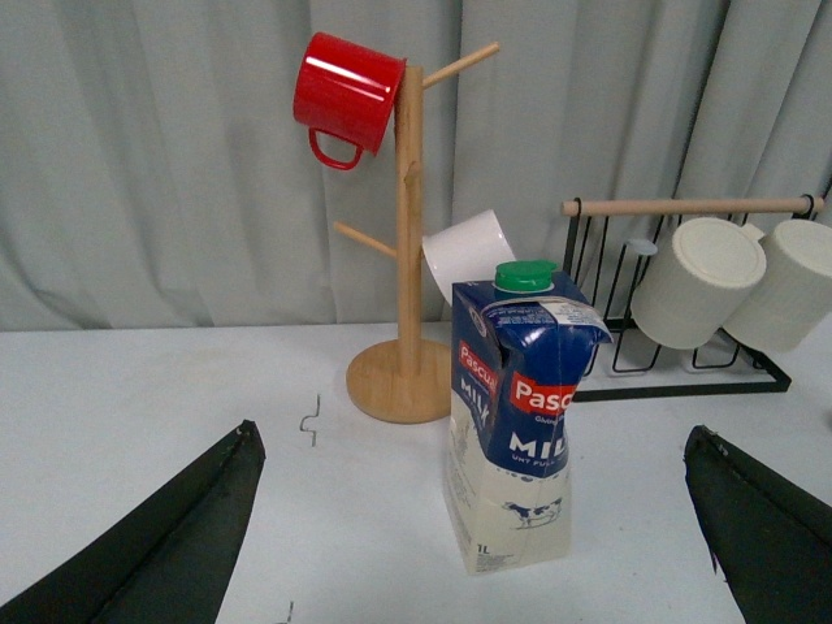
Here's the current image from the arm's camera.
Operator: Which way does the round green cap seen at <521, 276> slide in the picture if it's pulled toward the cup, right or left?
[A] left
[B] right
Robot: A
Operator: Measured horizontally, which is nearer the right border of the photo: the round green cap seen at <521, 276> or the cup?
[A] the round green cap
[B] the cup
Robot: A
